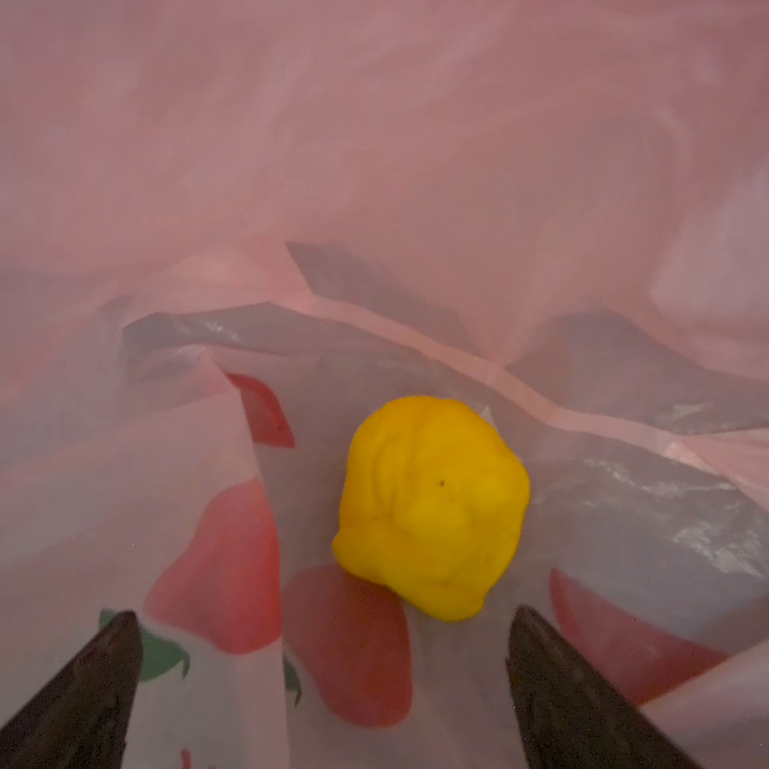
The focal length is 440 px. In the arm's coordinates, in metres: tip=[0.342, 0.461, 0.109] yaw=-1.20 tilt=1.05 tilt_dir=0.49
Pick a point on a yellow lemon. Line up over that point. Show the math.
Yellow lemon: at (431, 504)
Going straight down, the gripper lands at: (365, 657)
Offset right in the picture ≈ 0.030 m
Offset up in the picture ≈ 0.037 m
Picture right, in the arm's axes = (cos(yaw), sin(yaw)) = (cos(-1.20), sin(-1.20)) = (0.362, -0.932)
Picture up, in the arm's axes = (-sin(yaw), cos(yaw)) = (0.932, 0.362)
Move = offset right × picture right + offset up × picture up = 0.030 × (0.362, -0.932) + 0.037 × (0.932, 0.362) = (0.045, -0.015) m
Target = tip + move = (0.342, 0.461) + (0.045, -0.015) = (0.387, 0.446) m
Distance to move = √(0.045² + (-0.015)²) = 0.047 m
Lined up to begin with (within 0.02 m)? 0.047 ≥ 0.02, so no
